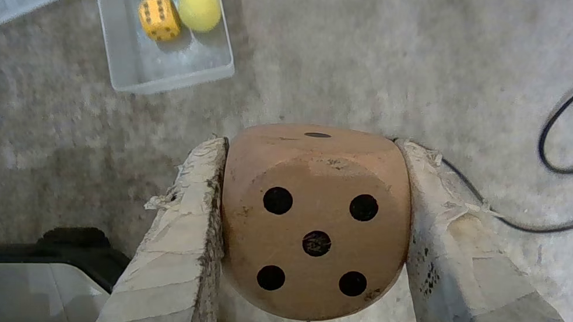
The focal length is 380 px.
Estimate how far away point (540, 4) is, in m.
0.573
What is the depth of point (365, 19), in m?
0.588
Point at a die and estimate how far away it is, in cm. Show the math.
Position in the image: (158, 16)
Opposite edges: (141, 24), (176, 12)
Apparent size = √((176 - 141)² + (24 - 12)²) = 37 px
Physical size ≈ 5.5 cm
Depth = focal length · physical size / apparent size = 380 · 5.5 / 37 = 56.5 cm
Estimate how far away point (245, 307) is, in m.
0.590
